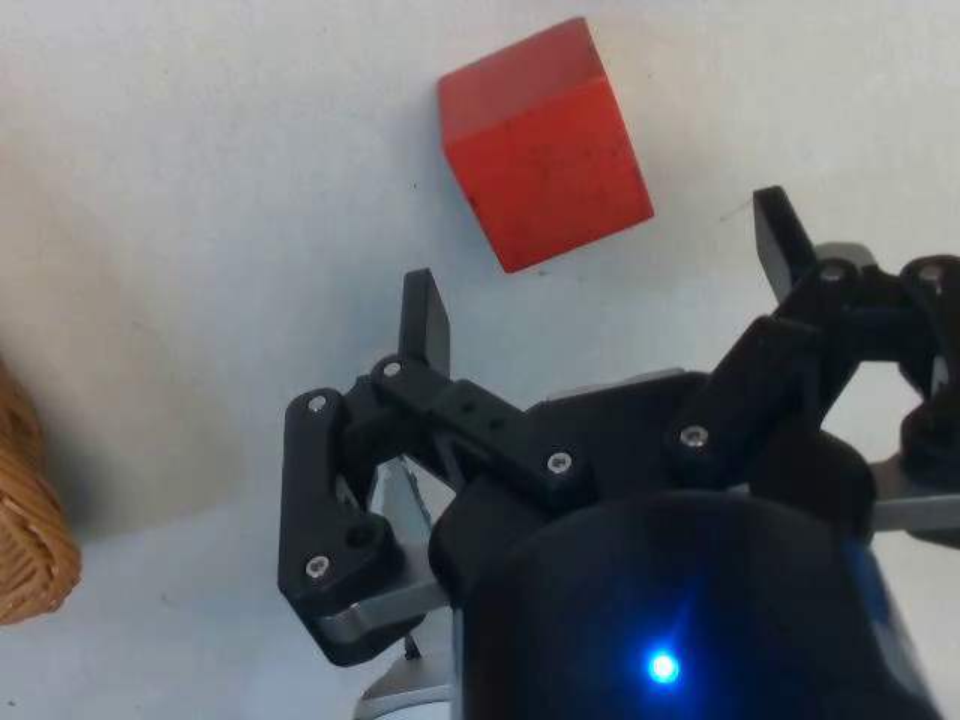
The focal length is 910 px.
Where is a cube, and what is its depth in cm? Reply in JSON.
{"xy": [537, 150], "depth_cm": 25.7}
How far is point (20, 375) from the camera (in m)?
0.359
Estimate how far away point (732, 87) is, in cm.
30.3
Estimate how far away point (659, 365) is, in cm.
37.5
